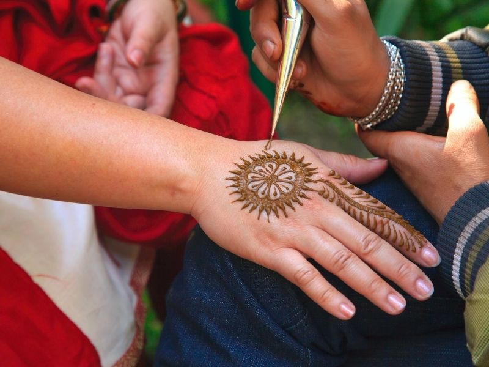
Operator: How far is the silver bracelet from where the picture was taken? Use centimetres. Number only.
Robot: 54.1
